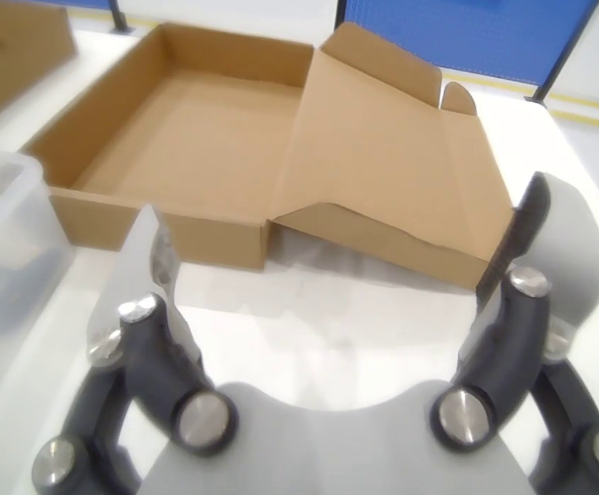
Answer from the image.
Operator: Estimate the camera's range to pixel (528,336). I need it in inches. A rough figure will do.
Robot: Estimated at 3 inches.
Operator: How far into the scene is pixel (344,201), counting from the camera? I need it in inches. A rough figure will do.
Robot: Roughly 12 inches from the viewpoint.
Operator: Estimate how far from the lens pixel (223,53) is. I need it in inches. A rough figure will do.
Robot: The depth is 19 inches.
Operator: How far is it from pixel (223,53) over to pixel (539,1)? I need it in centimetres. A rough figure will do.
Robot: I get 231 centimetres.
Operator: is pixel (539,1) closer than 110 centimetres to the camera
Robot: nope
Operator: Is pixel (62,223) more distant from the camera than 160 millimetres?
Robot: yep
